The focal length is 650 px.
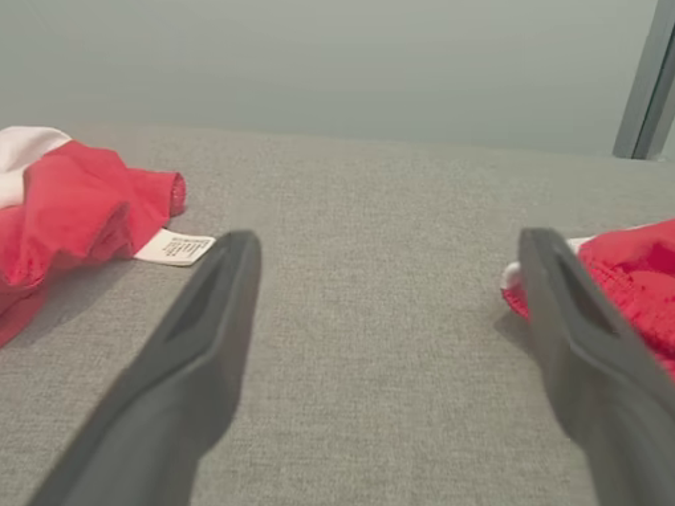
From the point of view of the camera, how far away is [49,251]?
0.853 feet

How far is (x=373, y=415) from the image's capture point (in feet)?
0.807

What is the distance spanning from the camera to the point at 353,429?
0.241 meters

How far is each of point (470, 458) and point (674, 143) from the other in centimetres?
68.1

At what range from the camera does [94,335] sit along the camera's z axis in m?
0.274

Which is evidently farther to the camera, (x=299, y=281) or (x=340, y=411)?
(x=299, y=281)

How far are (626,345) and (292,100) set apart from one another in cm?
67.3

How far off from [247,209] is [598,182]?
233 mm

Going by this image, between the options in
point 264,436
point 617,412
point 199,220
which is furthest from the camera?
point 199,220

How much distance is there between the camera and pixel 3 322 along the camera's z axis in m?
0.269

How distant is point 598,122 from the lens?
2.416ft

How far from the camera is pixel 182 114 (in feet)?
2.388

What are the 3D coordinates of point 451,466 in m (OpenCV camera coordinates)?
(0.040, 0.074, 0.229)

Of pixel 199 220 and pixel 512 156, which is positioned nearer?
pixel 199 220

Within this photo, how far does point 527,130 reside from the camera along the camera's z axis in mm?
741

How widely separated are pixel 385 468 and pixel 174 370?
16.4 centimetres

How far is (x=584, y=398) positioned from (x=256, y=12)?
0.656 metres

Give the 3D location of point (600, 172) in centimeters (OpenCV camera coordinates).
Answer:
(18.2, -5.5, 43.4)

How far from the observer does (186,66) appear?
0.699 meters

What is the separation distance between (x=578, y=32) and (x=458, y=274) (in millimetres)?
486

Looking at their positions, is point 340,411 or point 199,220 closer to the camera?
point 340,411

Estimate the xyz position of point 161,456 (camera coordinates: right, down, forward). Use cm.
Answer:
(-1.9, 2.2, 7.4)

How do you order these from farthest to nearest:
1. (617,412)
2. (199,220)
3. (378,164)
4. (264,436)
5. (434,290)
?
(378,164) > (199,220) > (434,290) > (264,436) > (617,412)
